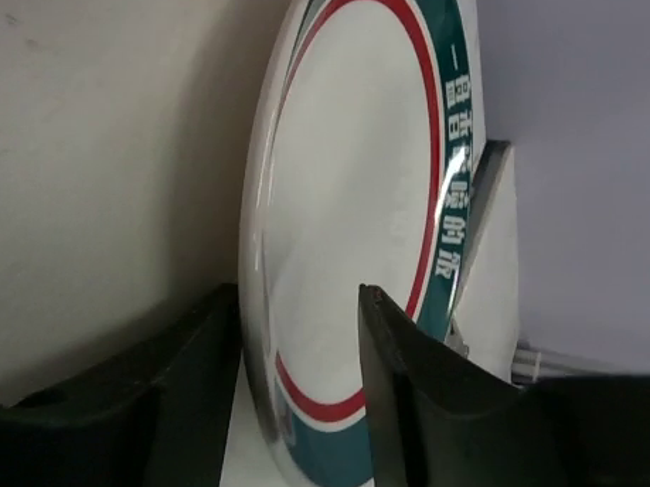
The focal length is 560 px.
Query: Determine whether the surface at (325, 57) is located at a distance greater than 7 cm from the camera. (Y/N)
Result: Y
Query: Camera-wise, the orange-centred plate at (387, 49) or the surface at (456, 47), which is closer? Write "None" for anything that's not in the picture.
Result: None
